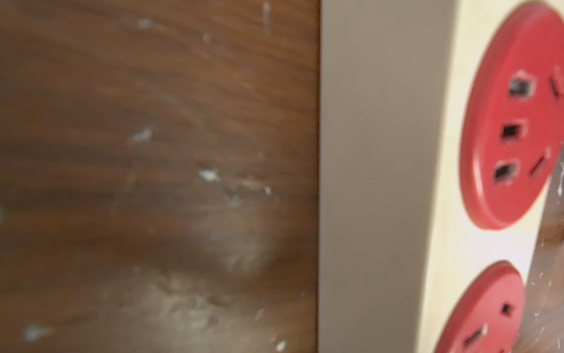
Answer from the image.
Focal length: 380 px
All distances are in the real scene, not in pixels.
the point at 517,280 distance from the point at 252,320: 5.6 centimetres.
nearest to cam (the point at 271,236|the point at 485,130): The point at 485,130.
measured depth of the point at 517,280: 7.1 centimetres.
